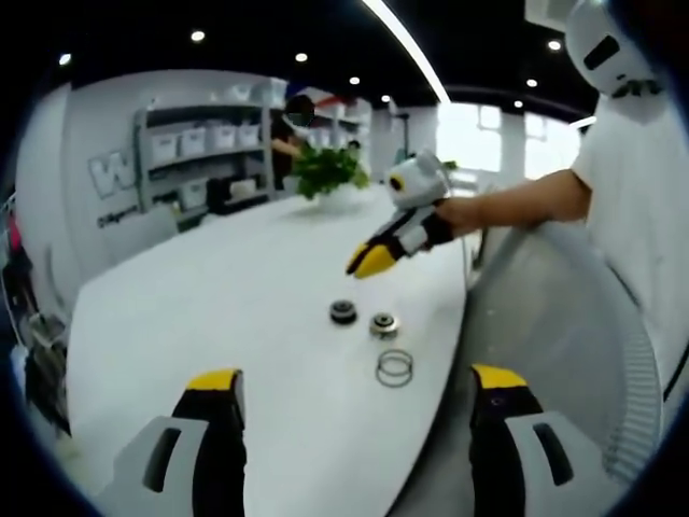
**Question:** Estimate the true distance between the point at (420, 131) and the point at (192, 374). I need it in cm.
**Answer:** ~578.0 cm

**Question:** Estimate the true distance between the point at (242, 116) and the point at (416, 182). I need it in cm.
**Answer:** ~290.4 cm

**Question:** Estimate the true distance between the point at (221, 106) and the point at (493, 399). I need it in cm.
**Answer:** ~263.2 cm

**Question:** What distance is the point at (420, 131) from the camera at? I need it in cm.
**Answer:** ~459.9 cm

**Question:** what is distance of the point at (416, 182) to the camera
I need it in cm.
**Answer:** ~27.4 cm

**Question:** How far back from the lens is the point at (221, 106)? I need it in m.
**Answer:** ~1.612 m

